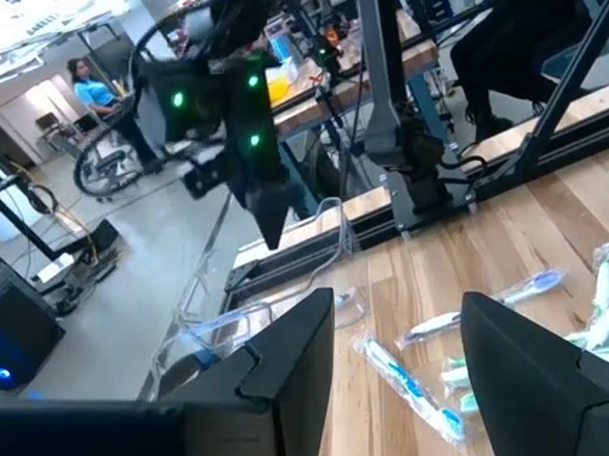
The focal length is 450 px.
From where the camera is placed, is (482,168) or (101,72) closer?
(482,168)

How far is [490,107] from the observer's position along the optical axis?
223.7 cm

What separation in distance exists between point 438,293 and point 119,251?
4451mm

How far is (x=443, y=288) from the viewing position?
1.838ft

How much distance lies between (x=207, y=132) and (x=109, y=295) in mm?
3644

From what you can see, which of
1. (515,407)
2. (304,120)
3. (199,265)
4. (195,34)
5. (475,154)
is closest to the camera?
(515,407)

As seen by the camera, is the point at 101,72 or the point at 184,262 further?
the point at 101,72

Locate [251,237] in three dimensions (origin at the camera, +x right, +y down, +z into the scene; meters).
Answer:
(-0.364, 0.066, 3.267)

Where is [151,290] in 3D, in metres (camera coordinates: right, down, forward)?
(-1.095, 0.456, 3.437)

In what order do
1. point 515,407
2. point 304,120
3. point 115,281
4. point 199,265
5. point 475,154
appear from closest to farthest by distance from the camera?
point 515,407 < point 475,154 < point 304,120 < point 199,265 < point 115,281

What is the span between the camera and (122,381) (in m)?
2.609

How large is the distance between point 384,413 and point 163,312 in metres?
2.793

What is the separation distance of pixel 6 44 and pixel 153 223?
2567 millimetres

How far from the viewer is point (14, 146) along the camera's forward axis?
5.421 metres

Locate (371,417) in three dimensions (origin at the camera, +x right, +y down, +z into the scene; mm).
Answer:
(70, 198, 462)

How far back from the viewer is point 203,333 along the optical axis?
629 millimetres

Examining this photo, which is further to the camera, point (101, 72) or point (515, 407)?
point (101, 72)

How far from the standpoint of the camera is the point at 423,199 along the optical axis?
2.223ft

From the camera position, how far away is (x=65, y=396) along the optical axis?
110.44 inches

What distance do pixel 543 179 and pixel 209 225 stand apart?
11.294 feet

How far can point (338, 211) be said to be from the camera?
0.852 meters

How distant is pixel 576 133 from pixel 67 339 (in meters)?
3.670

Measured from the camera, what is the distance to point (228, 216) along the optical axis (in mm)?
3837
